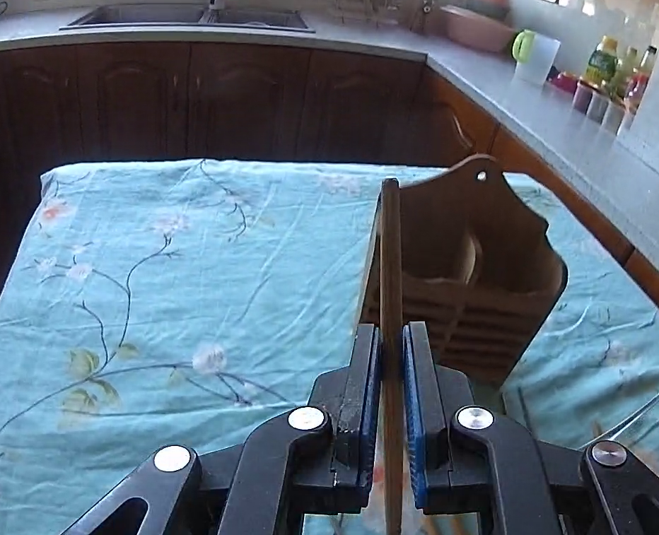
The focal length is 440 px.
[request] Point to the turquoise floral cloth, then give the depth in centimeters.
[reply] x=159, y=269, 42.3cm
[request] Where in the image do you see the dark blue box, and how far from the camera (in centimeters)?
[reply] not found
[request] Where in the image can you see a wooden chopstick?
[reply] x=392, y=296
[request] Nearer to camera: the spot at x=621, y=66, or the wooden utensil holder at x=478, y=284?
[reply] the wooden utensil holder at x=478, y=284
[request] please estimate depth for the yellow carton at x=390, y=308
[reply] not in view
